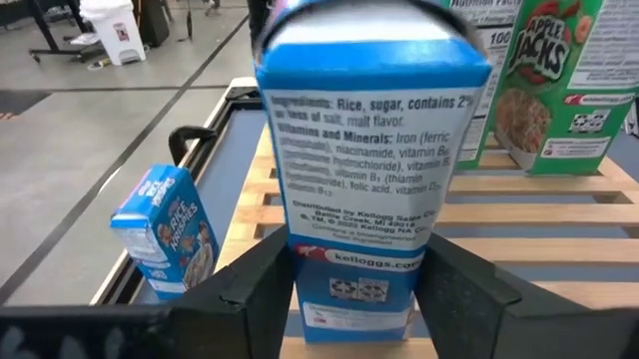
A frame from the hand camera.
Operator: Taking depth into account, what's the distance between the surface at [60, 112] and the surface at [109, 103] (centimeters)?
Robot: That's roughly 36.2 cm.
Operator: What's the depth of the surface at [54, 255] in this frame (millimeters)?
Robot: I'd say 1474 mm.
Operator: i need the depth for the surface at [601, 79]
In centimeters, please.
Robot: Looks like 16.5 cm.
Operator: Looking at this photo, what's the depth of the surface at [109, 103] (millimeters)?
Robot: 2737 mm.
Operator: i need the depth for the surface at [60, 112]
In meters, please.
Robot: 2.622 m from the camera.
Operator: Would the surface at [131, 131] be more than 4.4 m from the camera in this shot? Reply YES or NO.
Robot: NO
